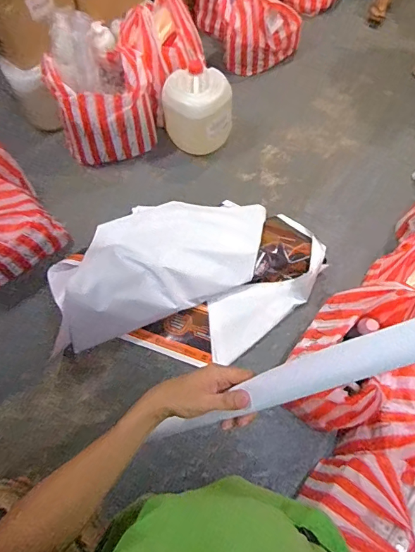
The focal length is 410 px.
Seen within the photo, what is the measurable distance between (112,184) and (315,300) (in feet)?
3.790

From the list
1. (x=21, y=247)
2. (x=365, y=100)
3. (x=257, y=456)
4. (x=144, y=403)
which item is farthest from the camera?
(x=365, y=100)

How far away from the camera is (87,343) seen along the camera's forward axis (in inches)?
63.44

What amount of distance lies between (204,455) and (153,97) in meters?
1.536

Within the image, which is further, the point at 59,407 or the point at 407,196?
the point at 407,196

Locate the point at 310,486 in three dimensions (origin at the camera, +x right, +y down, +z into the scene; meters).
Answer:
(0.334, 0.679, 1.329)

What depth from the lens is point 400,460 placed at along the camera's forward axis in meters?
1.140

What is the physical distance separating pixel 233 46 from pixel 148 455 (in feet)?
6.652

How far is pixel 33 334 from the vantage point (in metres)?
1.684

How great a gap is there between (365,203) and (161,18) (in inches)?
50.14

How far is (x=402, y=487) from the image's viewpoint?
1.108 meters

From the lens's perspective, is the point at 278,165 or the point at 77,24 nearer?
the point at 77,24

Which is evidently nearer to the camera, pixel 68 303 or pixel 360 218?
pixel 68 303

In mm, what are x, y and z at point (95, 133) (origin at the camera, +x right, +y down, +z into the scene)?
(-516, -659, 1903)

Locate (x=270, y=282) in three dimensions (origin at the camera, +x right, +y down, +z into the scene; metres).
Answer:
(0.263, 0.025, 1.717)

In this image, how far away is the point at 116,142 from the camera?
1928 millimetres

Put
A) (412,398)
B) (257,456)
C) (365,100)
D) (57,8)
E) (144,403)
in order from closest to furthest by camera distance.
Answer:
(144,403) → (412,398) → (257,456) → (57,8) → (365,100)

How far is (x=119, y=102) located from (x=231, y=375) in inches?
62.46

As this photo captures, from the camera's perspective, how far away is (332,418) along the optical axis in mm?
1333

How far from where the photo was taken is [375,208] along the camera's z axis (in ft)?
6.176

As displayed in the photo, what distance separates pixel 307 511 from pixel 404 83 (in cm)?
232.5

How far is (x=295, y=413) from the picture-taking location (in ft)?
4.770

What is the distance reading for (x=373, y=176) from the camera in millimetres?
1967
